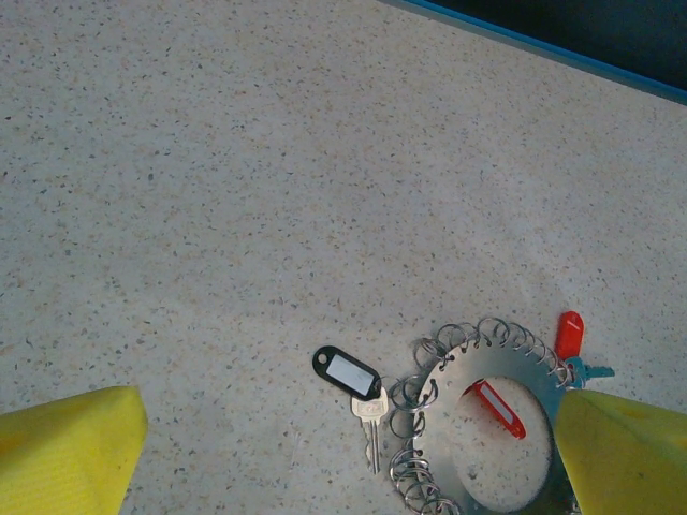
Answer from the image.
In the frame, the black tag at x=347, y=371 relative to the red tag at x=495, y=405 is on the left.
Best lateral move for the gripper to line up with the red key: right.
